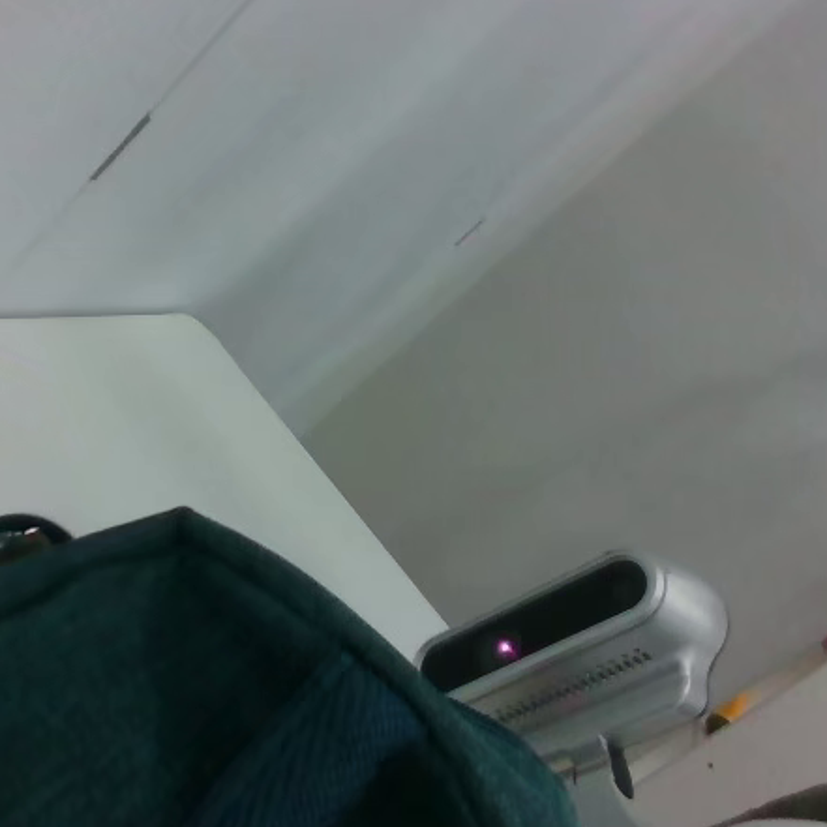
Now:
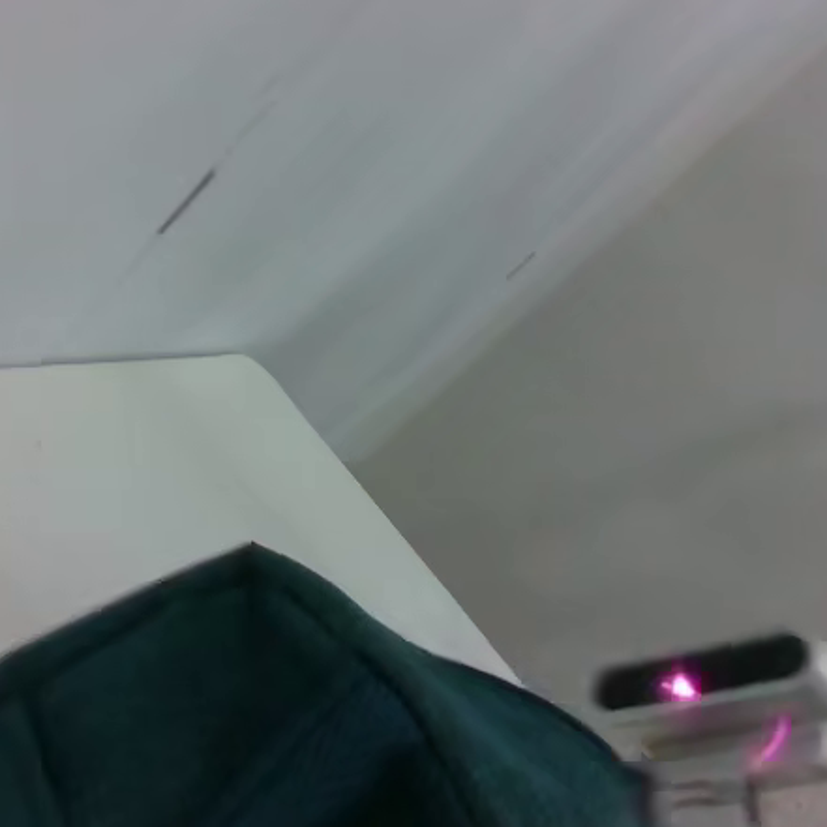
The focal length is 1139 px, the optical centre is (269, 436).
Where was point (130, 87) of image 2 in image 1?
[56, 14]
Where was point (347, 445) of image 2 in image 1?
[294, 414]
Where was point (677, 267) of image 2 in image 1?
[625, 238]
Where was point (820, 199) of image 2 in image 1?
[767, 172]
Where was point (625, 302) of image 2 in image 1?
[573, 273]
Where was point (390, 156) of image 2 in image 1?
[337, 108]
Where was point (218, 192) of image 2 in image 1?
[155, 137]
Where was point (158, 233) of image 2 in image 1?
[91, 179]
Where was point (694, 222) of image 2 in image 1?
[643, 193]
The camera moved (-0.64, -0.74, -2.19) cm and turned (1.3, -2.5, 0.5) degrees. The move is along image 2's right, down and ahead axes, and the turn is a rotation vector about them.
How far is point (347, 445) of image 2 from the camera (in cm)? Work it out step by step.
Match in image 1: (294, 414)
Lens distortion: small
With the camera's turn undone = (294, 414) rotated by (-1.3, 2.5, -0.5) degrees = (344, 439)
Parallax in y = 439 - 445 = -6 px, too small to triangulate
Depth ≈ 153.8 cm
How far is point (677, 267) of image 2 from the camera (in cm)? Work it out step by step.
Match in image 1: (625, 238)
Lens distortion: small
With the camera's turn undone = (625, 238) rotated by (-1.3, 2.5, -0.5) degrees = (677, 258)
Parallax in y = 258 - 267 = -9 px, too small to triangulate
Depth ≈ 154.1 cm
